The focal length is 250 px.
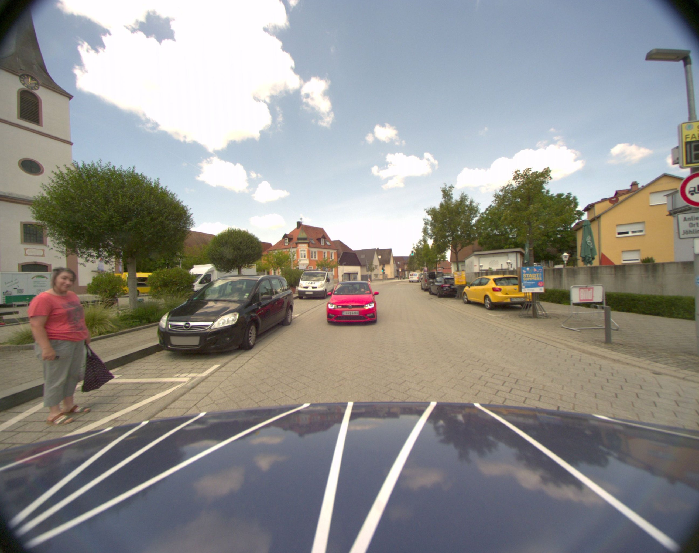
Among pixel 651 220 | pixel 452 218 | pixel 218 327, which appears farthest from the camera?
pixel 651 220

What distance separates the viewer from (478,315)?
396 inches

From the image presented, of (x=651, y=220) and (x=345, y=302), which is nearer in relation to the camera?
(x=345, y=302)

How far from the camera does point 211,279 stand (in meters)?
18.8

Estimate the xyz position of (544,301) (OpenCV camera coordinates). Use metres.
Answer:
(9.62, 1.11, 12.17)

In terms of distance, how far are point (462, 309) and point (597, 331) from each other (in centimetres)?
531

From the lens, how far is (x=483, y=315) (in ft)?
32.4

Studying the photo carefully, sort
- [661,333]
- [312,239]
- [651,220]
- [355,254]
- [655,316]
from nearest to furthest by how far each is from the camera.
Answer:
[661,333] → [655,316] → [651,220] → [312,239] → [355,254]

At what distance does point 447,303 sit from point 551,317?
5.51 meters

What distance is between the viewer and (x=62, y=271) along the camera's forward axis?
102 feet

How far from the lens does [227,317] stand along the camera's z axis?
4768mm

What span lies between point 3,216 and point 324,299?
128 feet

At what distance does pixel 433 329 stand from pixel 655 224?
3215cm

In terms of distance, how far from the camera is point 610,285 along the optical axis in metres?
9.60

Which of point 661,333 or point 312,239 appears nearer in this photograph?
point 661,333

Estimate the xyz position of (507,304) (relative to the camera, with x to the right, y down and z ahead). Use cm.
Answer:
(610, 100, 954)

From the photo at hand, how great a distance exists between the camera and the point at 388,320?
932 cm

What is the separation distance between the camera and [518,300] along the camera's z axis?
9.47 meters

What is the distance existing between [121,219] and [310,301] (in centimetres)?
1068

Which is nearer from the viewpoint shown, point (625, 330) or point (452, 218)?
point (625, 330)

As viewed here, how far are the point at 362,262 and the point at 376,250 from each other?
6.14 m

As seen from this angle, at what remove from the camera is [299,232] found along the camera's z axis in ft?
172

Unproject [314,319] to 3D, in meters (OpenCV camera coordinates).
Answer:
(-1.46, 1.60, 9.78)
